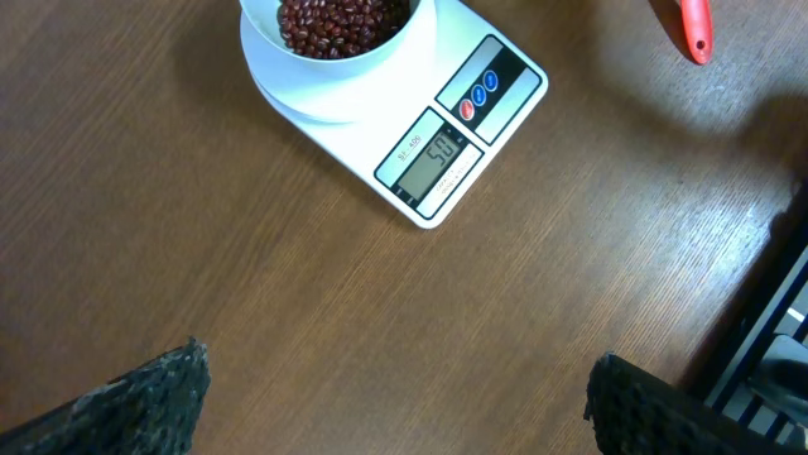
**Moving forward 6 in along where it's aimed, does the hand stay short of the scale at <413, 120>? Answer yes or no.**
yes

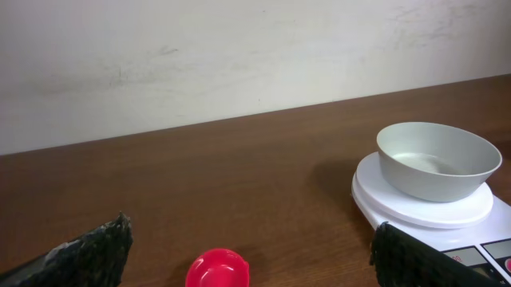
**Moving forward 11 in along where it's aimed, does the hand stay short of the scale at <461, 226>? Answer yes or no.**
no

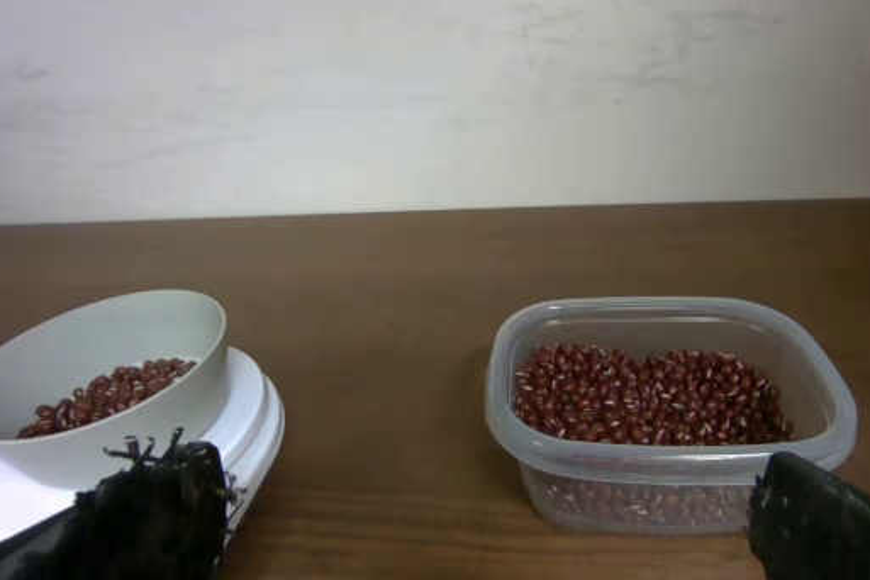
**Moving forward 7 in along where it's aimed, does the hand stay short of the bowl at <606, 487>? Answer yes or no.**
no

